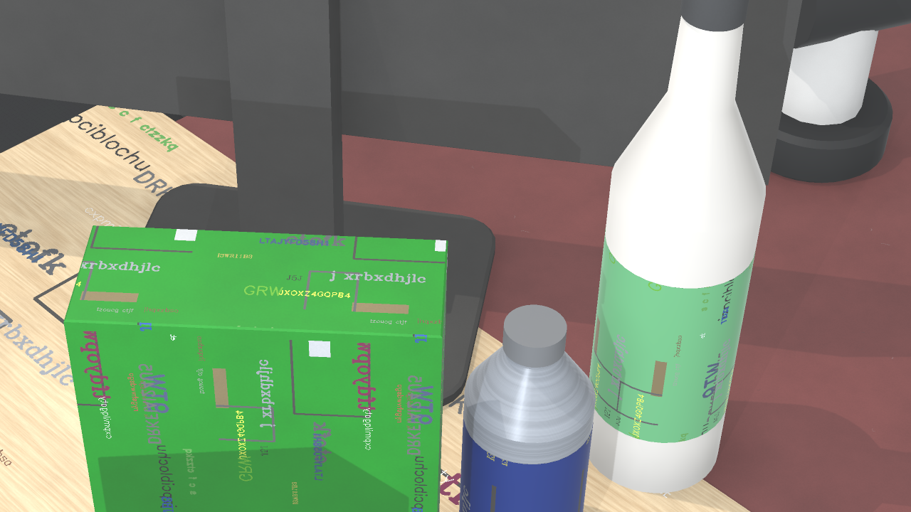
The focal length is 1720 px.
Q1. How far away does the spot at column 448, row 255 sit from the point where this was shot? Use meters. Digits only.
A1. 1.072

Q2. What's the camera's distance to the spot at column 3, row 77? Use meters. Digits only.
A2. 0.978

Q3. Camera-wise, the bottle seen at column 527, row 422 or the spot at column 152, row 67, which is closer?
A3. bottle seen at column 527, row 422

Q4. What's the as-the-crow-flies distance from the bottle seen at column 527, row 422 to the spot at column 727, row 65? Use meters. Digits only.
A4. 0.192

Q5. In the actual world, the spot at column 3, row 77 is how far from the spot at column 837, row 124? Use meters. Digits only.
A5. 0.538

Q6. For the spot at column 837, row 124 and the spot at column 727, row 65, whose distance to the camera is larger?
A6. spot at column 837, row 124

